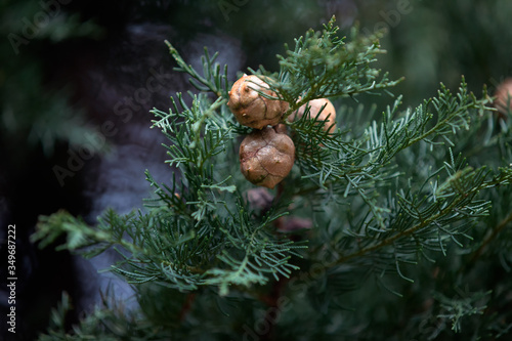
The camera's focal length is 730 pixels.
Q: Is the pine cone at (266,157) nearer the camera than pixel (487,6), or is it the reverse?
A: the pine cone at (266,157)
Q: For pixel (485,237) and pixel (464,9), which is farther from the camera?
A: pixel (464,9)
Q: Pixel (14,75) — depth?
A: about 19.0 inches
Q: Give me the direct distance from the pine cone at (266,157) to pixel (464,9).
A: about 10.0 inches
